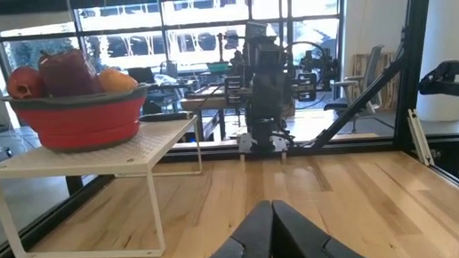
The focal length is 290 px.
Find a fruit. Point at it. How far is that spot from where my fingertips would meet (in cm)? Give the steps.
Where the fingertips would meet: at (275, 213), depth ≈ 11.0 cm
Fruit: at (26, 84), depth ≈ 36.8 cm
Ahead = object depth - fingertip depth = 36.8 - 11.0 = 25.8 cm
Right of the fingertips ≈ -29.6 cm
Down from the fingertips ≈ -12.0 cm
Straight-line distance = sqrt(ahead^2 + right^2 + down^2) = sqrt(25.8^2 + (-29.6)^2 + (-12.0)^2) = 41.1 cm
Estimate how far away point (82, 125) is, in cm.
39.3
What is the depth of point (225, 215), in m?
0.488
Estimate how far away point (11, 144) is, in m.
3.459
